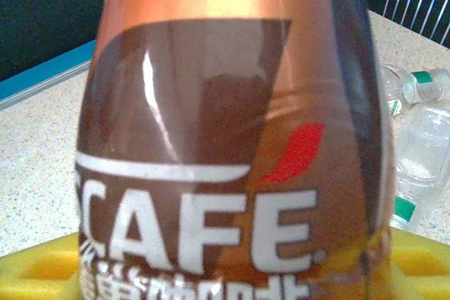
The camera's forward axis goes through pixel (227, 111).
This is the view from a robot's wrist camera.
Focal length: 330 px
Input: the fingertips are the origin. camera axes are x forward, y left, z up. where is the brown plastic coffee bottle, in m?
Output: (-0.045, 0.000, 0.024)
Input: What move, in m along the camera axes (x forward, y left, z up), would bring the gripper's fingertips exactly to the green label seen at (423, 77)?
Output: (0.314, -0.245, 0.078)
